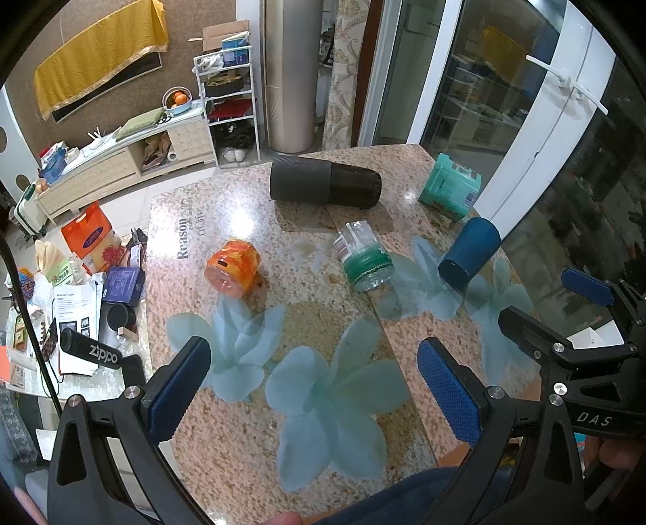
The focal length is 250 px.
- the orange patterned cup at pixel column 232, row 268 grip opening: 62 mm
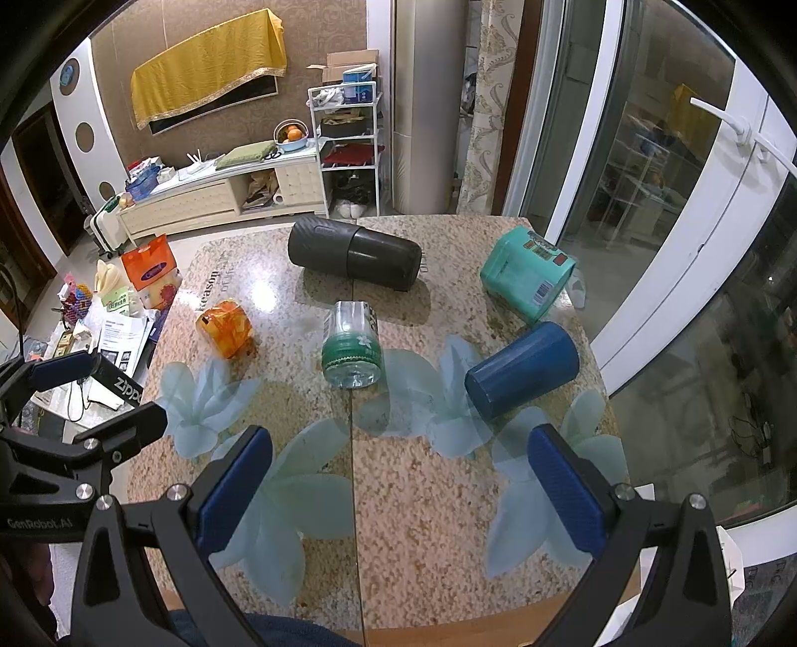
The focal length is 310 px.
- the dark cylinder at pixel column 336, row 248 grip opening: 70 mm
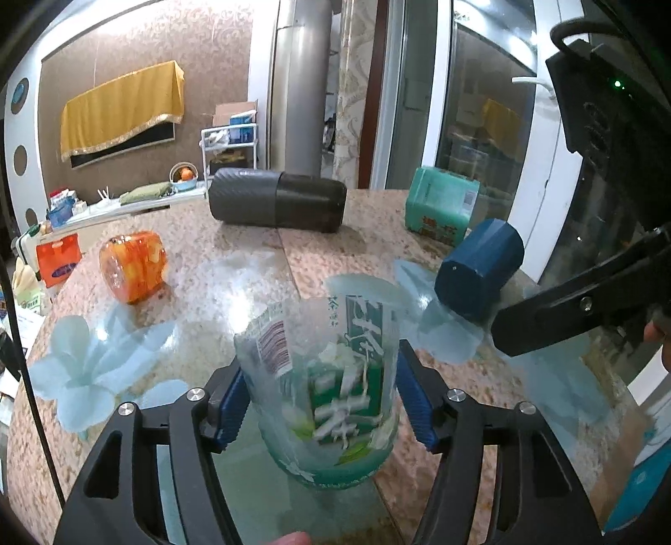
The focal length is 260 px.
- the black cylinder at pixel column 243, row 195 grip opening: 71 mm
